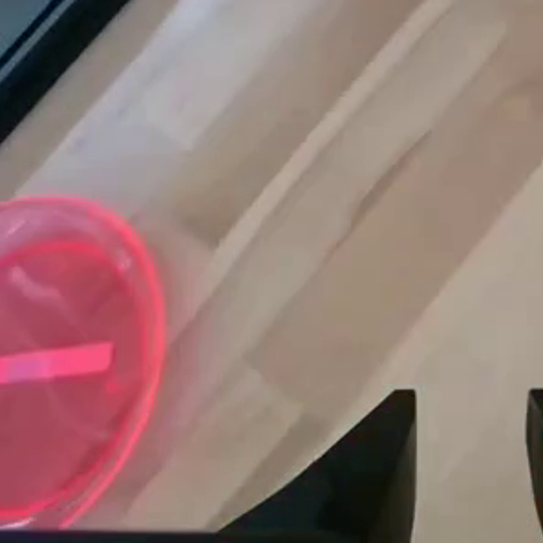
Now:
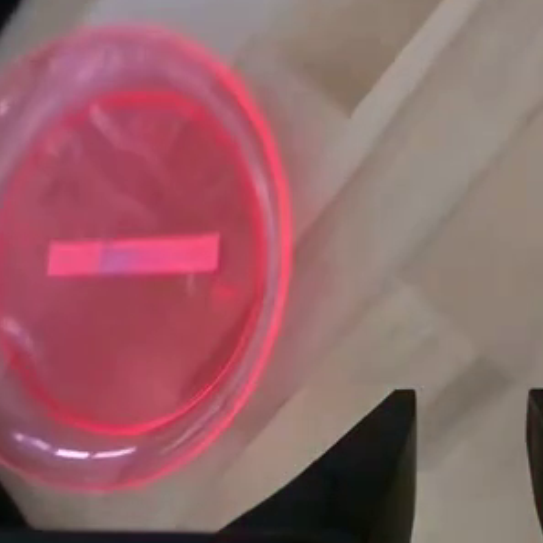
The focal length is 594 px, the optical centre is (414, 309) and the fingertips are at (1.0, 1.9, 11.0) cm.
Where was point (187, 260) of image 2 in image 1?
[85, 364]
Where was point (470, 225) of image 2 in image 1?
[297, 322]
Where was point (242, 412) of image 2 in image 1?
[119, 482]
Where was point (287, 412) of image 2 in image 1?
[157, 481]
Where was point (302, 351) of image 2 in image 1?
[171, 428]
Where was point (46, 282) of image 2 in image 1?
out of view
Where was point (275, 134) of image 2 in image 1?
[158, 267]
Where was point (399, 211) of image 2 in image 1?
[247, 317]
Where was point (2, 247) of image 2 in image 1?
out of view
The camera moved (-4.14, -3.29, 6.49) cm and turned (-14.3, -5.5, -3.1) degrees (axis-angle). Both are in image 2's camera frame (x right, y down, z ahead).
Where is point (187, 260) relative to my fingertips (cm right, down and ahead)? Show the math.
In image 1: (85, 364)
Lens distortion: small
With the camera's turn undone = (85, 364) rotated by (14.3, 5.5, 3.1) degrees = (154, 200)
Shift in y = 200 − 260 = -60 px
Pixels from centre = 200 − 309 = -109 px
Depth = (focal length × move down − pixels from centre × move ahead) / shift = (594 × (-3.29) − (-109) × 6.49) / (-60) = (-1954.26 − (-707.41)) / (-60) = -1246.85 / (-60) = 20.8 cm
Right of the camera = (x − centre x) × depth / focal length = (187 − 414) × 20.8 / 594 = -7.9 cm
Down from the camera = (y − centre y) × depth / focal length = (260 − 309) × 20.8 / 594 = -1.7 cm
From the fingertips = (right, down, depth) − fingertips = (-7.9, -1.7, 20.8) − (1.0, 1.9, 11.0) = (-8.9, -3.6, 9.8) cm
Would closing now pinch that exact spot? no
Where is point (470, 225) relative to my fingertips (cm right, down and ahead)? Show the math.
In image 1: (297, 322)
Lens distortion: small
With the camera's turn undone = (297, 322) rotated by (14.3, 5.5, 3.1) degrees = (357, 167)
Shift in x = 357 − 470 = -113 px
Pixels from centre = 357 − 414 = -57 px
Depth = (focal length × move right − pixels from centre × move ahead) / shift = (594 × (-4.14) − (-57) × 6.49) / (-113) = (-2459.16 − (-369.93)) / (-113) = -2089.23 / (-113) = 18.5 cm
Right of the camera = (x − centre x) × depth / focal length = (470 − 414) × 18.5 / 594 = 1.7 cm
Down from the camera = (y − centre y) × depth / focal length = (225 − 309) × 18.5 / 594 = -2.6 cm
From the fingertips = (right, down, depth) − fingertips = (1.7, -2.6, 18.5) − (1.0, 1.9, 11.0) = (0.7, -4.5, 7.5) cm
Would closing now pinch that exact spot? no
